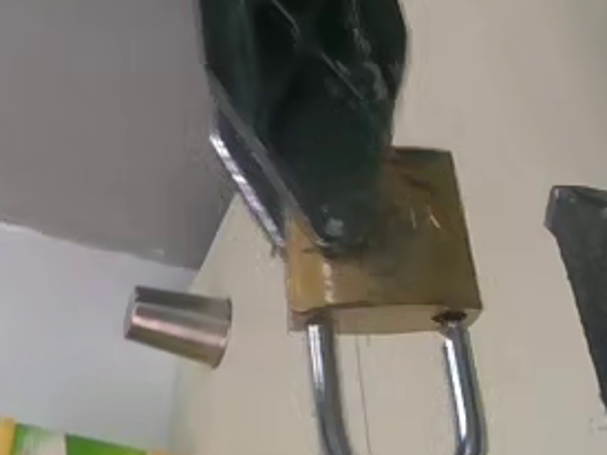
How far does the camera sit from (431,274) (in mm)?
114

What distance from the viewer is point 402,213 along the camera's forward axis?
0.116 meters

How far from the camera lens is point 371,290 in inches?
4.38

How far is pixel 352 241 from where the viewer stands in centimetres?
10.9

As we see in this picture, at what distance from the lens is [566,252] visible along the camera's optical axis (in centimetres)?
10.4

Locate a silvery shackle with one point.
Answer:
(398, 453)

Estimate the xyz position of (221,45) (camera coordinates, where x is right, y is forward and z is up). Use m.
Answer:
(-0.011, 0.118, 0.025)

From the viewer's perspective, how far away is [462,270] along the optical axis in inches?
4.57

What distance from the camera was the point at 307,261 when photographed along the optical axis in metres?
0.113

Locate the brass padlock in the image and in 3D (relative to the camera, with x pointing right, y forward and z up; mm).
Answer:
(382, 259), at (10, 113, -4)

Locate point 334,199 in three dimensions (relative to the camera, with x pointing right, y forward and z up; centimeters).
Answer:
(0.4, 10.9, 0.4)

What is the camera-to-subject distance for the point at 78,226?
34.11 inches
